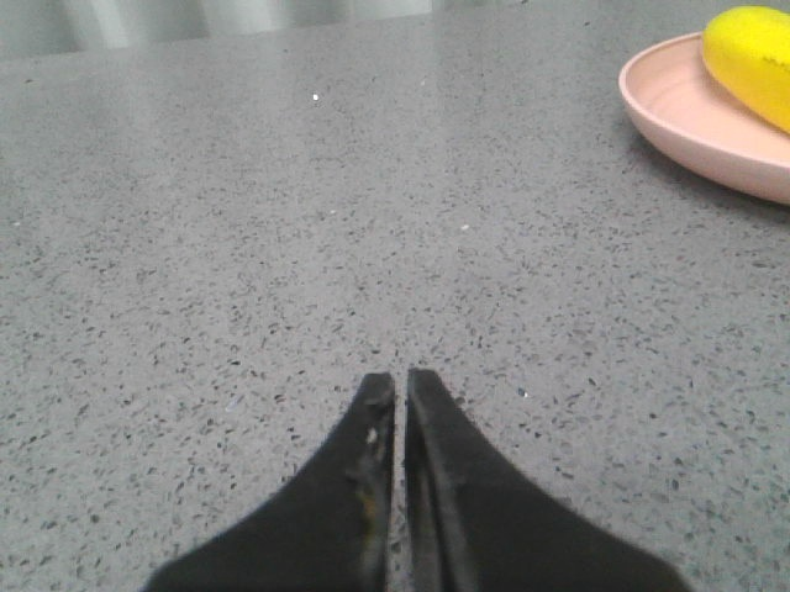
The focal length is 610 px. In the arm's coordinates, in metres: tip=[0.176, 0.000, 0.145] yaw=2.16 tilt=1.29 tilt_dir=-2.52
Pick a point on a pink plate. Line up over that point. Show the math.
Pink plate: pixel (681, 110)
Going straight down, the gripper lands at: (401, 553)
Gap right in the image ≈ 0.142 m
Gap up in the image ≈ 0.224 m
Image right, in the arm's axes = (cos(yaw), sin(yaw)) = (cos(2.16), sin(2.16)) = (-0.556, 0.831)
Image up, in the arm's axes = (-sin(yaw), cos(yaw)) = (-0.831, -0.556)
Move = gap right × image right + gap up × image up = 0.142 × (-0.556, 0.831) + 0.224 × (-0.831, -0.556) = (-0.265, -0.007) m
Target = tip + move = (0.176, 0.000) + (-0.265, -0.007) = (-0.089, -0.007) m
Length of the move = √((-0.265)² + (-0.007)²) = 0.265 m
Lined up before moving (within 0.02 m)? 0.265 ≥ 0.02, so no
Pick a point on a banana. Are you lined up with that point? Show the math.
Banana: pixel (747, 40)
Going straight down, the gripper lands at: (401, 553)
Gap right in the image ≈ 0.163 m
Gap up in the image ≈ 0.220 m
Image right, in the arm's axes = (cos(yaw), sin(yaw)) = (cos(2.16), sin(2.16)) = (-0.556, 0.831)
Image up, in the arm's axes = (-sin(yaw), cos(yaw)) = (-0.831, -0.556)
Move = gap right × image right + gap up × image up = 0.163 × (-0.556, 0.831) + 0.220 × (-0.831, -0.556) = (-0.273, 0.013) m
Target = tip + move = (0.176, 0.000) + (-0.273, 0.013) = (-0.097, 0.013) m
Length of the move = √((-0.273)² + 0.013²) = 0.273 m
Lined up (within 0.02 m)? 0.273 ≥ 0.02, so no
